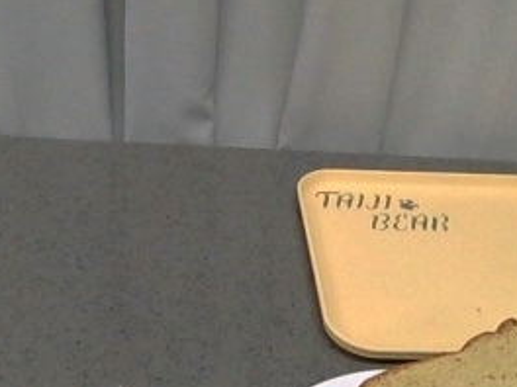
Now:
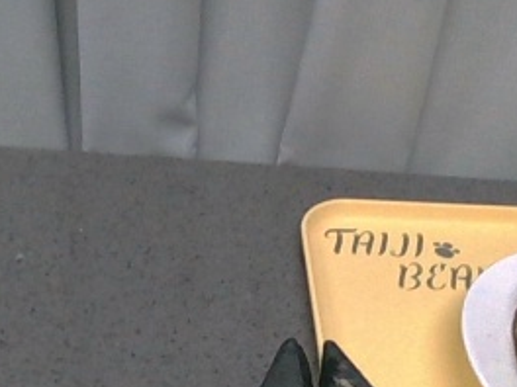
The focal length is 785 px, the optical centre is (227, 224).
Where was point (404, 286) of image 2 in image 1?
[376, 228]
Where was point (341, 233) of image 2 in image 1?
[328, 194]
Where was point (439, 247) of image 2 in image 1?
[403, 202]
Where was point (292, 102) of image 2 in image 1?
[288, 97]
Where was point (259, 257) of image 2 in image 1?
[266, 210]
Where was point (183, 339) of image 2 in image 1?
[212, 263]
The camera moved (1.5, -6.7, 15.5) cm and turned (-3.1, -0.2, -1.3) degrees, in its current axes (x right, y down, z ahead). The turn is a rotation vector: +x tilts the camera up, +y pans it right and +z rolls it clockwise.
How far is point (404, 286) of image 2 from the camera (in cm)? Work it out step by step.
Same point in image 1: (376, 228)
Lens distortion: small
With the camera's turn undone = (376, 228) rotated by (3.1, 0.2, 1.3) degrees = (379, 189)
Shift in y = 189 − 286 = -97 px
Pixels from centre = 189 − 224 = -35 px
Depth = (focal length × move down − pixels from centre × move ahead) / shift = (785 × (-6.7) − (-35) × 15.5) / (-97) = (-5259.5 − (-542.5)) / (-97) = -4717 / (-97) = 48.6 cm
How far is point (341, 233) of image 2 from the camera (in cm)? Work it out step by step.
Same point in image 1: (328, 194)
Lens distortion: small
With the camera's turn undone = (328, 194) rotated by (3.1, 0.2, 1.3) degrees = (332, 154)
Shift in y = 154 − 233 = -79 px
Pixels from centre = 154 − 224 = -70 px
Depth = (focal length × move down − pixels from centre × move ahead) / shift = (785 × (-6.7) − (-70) × 15.5) / (-79) = (-5259.5 − (-1085)) / (-79) = -4174.5 / (-79) = 52.8 cm
